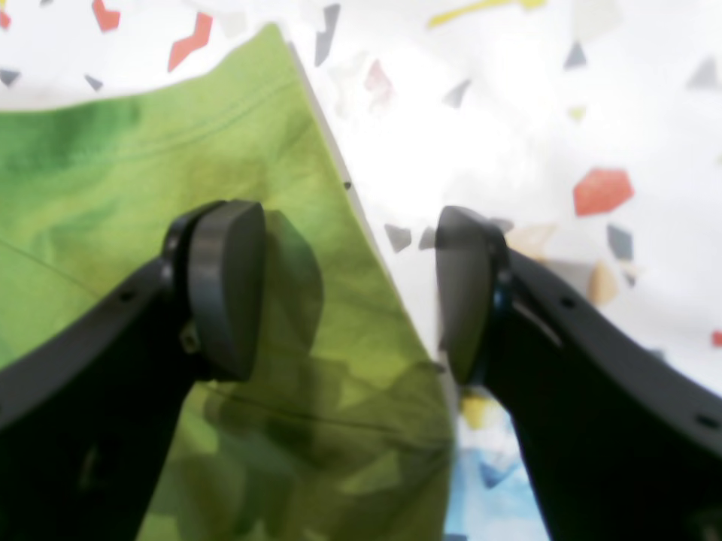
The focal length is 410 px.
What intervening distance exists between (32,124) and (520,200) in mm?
156

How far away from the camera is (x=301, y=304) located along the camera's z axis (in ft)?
0.359

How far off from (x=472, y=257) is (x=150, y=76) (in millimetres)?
113

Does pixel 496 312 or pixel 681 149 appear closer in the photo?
pixel 496 312

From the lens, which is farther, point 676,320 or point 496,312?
point 676,320

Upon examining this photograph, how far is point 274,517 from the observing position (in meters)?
0.118

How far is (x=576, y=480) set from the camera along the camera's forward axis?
0.067 m

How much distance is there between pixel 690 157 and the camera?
0.102m

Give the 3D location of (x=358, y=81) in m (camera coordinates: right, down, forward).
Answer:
(-0.001, -0.053, 0.115)

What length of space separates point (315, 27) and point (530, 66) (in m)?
0.059

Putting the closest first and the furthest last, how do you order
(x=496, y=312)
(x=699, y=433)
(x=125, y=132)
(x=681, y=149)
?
(x=699, y=433), (x=496, y=312), (x=681, y=149), (x=125, y=132)

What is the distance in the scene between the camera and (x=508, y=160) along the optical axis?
0.361 feet

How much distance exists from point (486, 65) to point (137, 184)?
0.102 meters

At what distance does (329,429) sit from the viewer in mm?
111

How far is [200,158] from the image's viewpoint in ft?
0.400

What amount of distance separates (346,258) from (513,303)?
0.158 ft

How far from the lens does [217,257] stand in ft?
0.260

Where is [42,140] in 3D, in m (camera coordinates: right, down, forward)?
(-0.103, -0.042, 0.129)

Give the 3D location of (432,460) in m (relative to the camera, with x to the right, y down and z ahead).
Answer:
(0.020, 0.053, 0.116)

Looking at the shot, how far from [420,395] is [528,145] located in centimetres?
7.2

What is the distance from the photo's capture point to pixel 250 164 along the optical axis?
0.403 feet

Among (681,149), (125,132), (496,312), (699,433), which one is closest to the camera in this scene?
(699,433)
